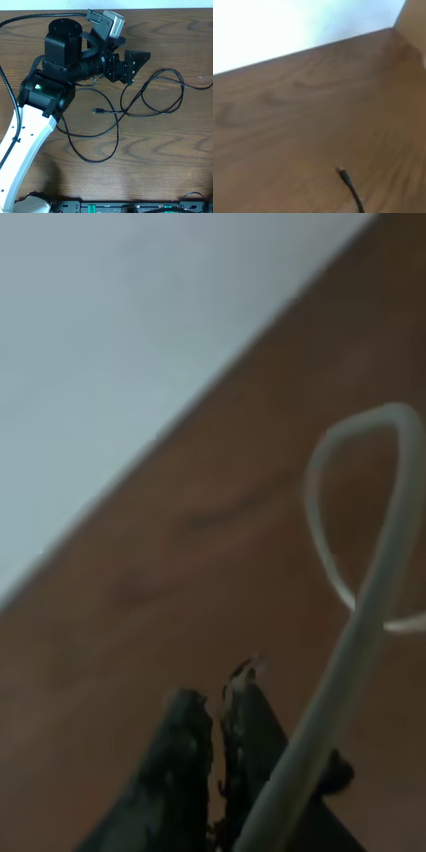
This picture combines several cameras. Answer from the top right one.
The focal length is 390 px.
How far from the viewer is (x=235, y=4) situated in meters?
0.599

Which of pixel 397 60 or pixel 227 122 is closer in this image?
pixel 227 122

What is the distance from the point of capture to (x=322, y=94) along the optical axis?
720 mm

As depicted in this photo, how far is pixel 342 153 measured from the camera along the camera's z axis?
0.628 m

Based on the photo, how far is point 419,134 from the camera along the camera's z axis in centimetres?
72.9

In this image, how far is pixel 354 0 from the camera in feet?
2.644

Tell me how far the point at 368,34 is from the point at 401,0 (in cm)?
11.2

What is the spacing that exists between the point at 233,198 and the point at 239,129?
0.120 metres

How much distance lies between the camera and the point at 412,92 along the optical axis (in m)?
0.824

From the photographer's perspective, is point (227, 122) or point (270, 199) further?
point (227, 122)

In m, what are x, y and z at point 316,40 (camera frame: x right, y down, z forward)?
(-0.002, -0.131, 0.810)

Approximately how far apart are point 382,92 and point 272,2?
10.82 inches

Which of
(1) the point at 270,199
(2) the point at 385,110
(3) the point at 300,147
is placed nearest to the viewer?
(1) the point at 270,199

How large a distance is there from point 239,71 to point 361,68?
25.9 centimetres

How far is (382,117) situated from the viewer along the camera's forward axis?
730 millimetres

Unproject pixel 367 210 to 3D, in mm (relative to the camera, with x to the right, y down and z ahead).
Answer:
(71, 152, 561)

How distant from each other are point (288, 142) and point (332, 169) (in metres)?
0.079

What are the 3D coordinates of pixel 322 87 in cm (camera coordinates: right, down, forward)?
(0.7, -3.4, 73.4)

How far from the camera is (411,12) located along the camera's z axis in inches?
37.56

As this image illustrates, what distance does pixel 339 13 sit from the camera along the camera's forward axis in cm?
80.1

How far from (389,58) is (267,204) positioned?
0.496m

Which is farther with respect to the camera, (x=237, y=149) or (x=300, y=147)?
(x=300, y=147)

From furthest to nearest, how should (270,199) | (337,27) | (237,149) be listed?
(337,27) → (237,149) → (270,199)
